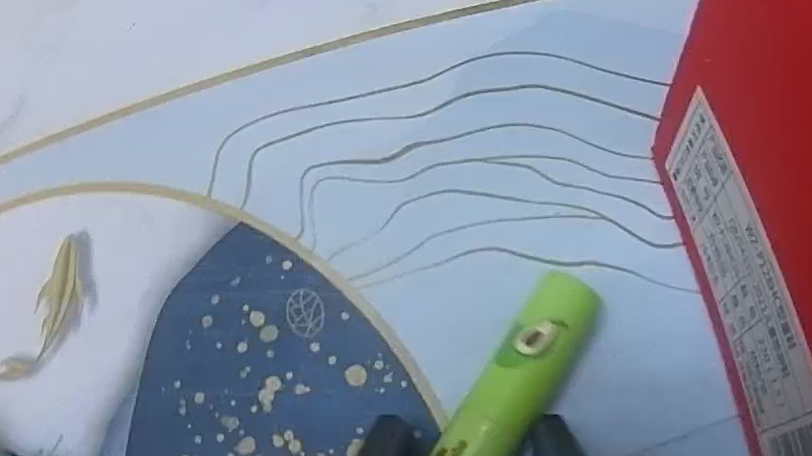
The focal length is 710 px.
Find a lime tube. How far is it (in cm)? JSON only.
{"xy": [512, 392], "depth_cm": 16.1}
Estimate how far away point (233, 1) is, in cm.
22.8
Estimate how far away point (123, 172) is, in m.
0.20
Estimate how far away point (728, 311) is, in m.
0.17
